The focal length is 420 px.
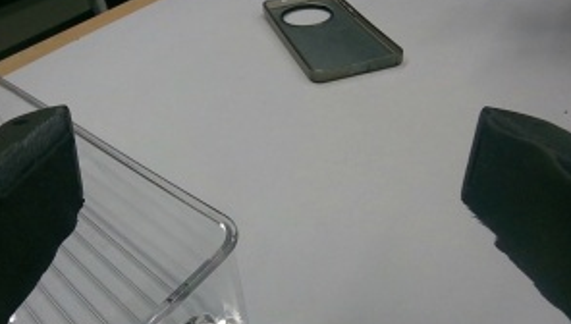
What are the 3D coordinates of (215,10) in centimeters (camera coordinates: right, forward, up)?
(-8.3, 47.6, 17.7)

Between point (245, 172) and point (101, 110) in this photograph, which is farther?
point (101, 110)

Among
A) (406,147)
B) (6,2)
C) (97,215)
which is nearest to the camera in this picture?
(97,215)

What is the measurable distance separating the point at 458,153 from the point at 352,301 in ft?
0.406

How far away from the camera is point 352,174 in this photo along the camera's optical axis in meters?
0.258

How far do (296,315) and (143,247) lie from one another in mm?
89

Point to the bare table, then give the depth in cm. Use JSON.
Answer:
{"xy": [373, 199], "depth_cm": 24.2}

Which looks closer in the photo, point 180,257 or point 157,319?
point 157,319

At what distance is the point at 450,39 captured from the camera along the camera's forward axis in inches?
14.81

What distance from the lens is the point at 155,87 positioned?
35.1 centimetres

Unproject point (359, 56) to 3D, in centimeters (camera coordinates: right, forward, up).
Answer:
(6.2, 36.1, 9.0)

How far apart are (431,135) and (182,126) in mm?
172

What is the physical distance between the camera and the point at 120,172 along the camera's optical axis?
0.553 feet

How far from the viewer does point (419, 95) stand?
316 mm

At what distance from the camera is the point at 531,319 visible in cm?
18.7

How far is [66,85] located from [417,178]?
312 millimetres

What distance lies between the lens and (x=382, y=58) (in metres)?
0.342

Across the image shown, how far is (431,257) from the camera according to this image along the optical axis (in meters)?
0.212
